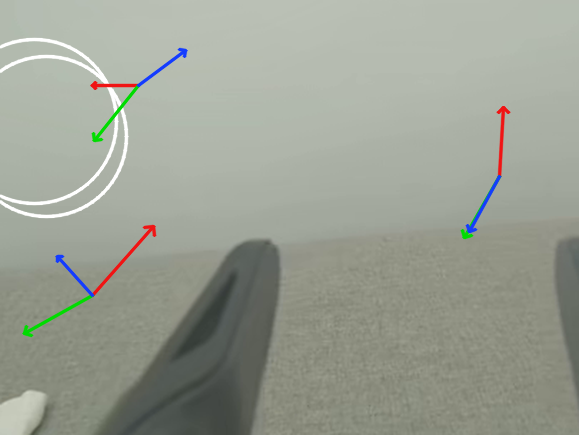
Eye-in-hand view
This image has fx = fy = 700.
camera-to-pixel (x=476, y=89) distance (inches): 24
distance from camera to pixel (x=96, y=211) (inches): 27
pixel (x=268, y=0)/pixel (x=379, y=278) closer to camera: pixel (x=379, y=278)
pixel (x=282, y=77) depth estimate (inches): 24
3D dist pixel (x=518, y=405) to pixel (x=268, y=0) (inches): 16
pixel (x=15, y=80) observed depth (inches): 25
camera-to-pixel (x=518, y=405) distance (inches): 12
